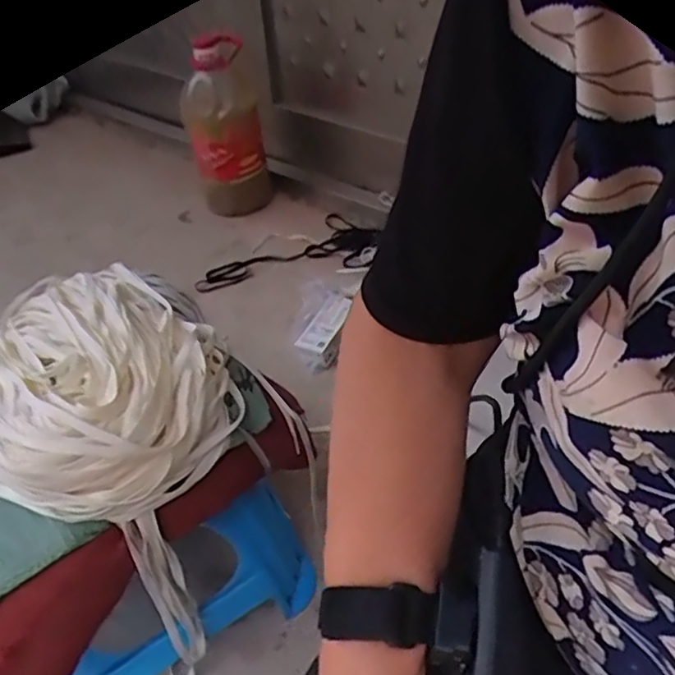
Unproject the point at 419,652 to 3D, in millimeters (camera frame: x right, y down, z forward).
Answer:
(38, 146, 291)

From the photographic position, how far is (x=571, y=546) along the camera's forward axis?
0.32m

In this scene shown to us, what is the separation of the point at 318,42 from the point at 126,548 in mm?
1046

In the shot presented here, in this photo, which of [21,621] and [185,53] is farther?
[185,53]

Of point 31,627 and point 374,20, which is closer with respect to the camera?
point 31,627

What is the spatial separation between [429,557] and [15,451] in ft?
1.04

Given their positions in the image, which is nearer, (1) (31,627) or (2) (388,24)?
(1) (31,627)

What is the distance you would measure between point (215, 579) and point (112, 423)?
0.41 m

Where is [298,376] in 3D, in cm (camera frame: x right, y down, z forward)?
(-6.3, 6.3, 101.7)

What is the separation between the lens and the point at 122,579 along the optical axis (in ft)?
1.68

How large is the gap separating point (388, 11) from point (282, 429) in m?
0.82

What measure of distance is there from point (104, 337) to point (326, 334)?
0.52 meters

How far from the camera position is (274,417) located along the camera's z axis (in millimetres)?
598

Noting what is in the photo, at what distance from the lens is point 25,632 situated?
1.509 ft

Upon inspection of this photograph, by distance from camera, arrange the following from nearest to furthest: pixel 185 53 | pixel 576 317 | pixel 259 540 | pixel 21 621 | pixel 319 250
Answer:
pixel 576 317
pixel 21 621
pixel 259 540
pixel 319 250
pixel 185 53

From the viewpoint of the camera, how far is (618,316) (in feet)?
0.78

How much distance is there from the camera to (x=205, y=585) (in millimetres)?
800

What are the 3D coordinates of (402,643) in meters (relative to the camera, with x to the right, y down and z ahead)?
(0.030, 0.139, 0.287)

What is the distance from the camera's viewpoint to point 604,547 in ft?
1.01

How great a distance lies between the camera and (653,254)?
22.8 cm

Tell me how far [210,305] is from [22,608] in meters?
0.72

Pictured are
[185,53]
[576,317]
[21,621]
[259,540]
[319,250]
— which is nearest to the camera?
[576,317]

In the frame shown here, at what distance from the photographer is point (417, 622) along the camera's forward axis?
29.0 centimetres
